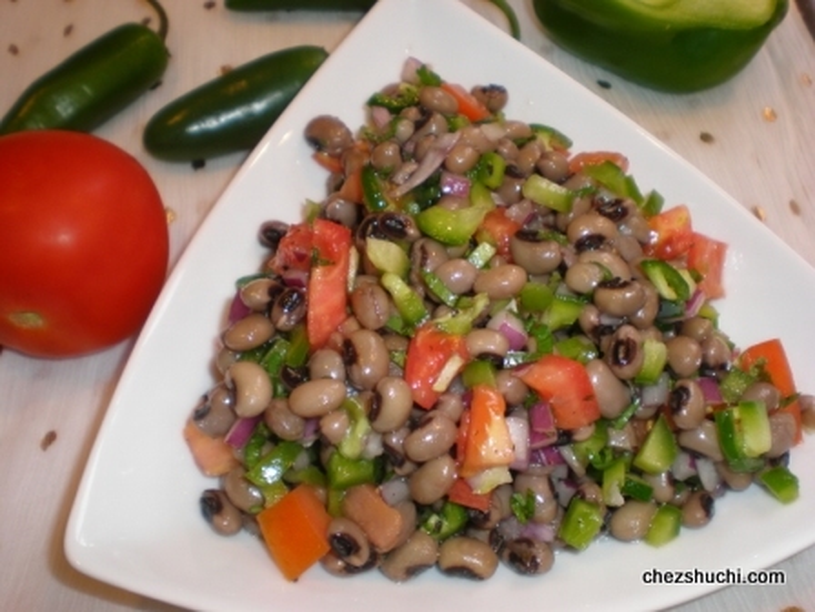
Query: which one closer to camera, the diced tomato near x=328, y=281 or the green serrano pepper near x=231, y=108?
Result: the diced tomato
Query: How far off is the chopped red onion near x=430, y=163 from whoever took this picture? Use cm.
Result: 32.7 cm
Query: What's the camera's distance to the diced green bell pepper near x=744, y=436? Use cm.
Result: 30.4 cm
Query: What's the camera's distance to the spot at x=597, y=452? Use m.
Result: 0.308 m
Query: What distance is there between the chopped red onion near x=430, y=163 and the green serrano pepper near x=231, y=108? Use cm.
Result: 8.2 cm
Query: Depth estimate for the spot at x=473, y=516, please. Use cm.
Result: 30.4 cm
